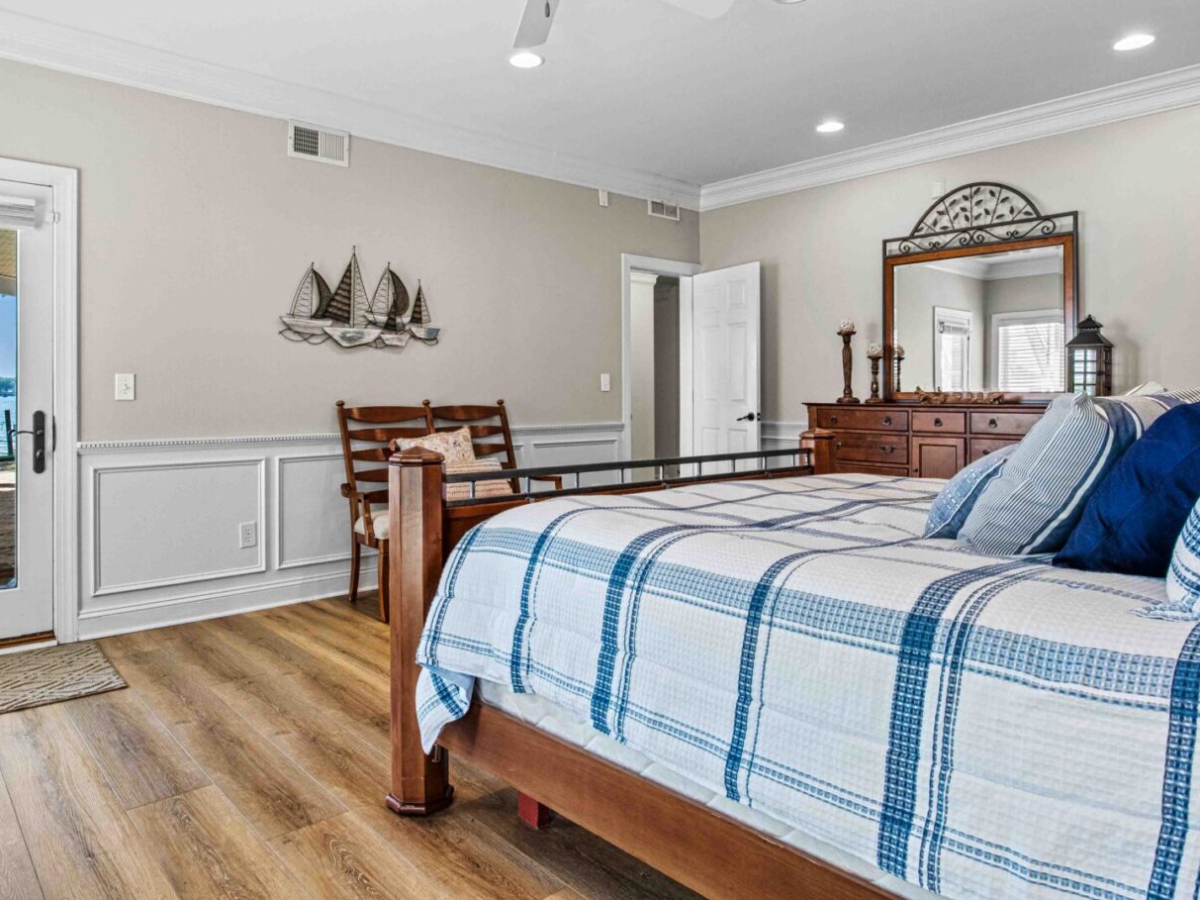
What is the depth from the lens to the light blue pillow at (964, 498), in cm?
179.1
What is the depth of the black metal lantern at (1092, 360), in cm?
404.7
